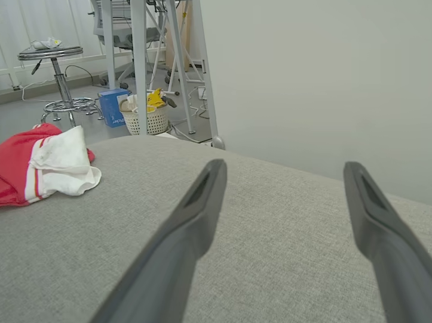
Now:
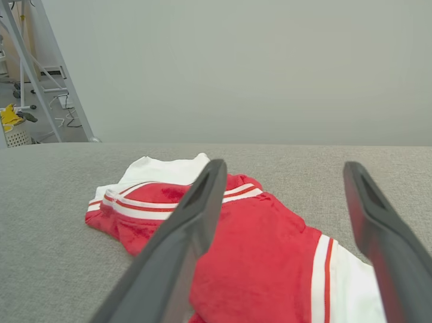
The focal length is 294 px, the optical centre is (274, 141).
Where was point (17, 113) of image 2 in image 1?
[161, 97]
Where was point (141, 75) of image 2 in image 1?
[280, 80]
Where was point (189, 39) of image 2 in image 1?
[347, 43]
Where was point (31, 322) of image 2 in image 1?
out of view
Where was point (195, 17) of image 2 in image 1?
[362, 16]
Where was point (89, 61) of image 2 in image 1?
[229, 58]
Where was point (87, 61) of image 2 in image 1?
[228, 57]
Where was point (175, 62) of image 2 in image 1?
[322, 71]
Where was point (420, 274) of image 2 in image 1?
on the gripper
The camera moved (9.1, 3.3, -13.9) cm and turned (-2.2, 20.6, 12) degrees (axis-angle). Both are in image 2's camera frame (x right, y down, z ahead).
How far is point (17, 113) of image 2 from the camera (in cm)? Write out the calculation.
In image 1: (161, 97)
Lens distortion: too large to triangulate
Depth ≈ 138.7 cm
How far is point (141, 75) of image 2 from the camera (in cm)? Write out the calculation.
In image 1: (280, 80)
Lens distortion: small
With the camera's turn undone = (280, 80) rotated by (2.2, -20.6, -12) degrees = (155, 75)
Shift in x = 155 - 141 = 14 px
Pixels from centre = 155 - 274 = -119 px
Depth = (focal length × move right - pixels from centre × move ahead) / shift = (294 × 9.1 - (-119) × (-13.9)) / 14 = (2675.4 - 1654.1) / 14 = 1021.3 / 14 = 73.0 cm
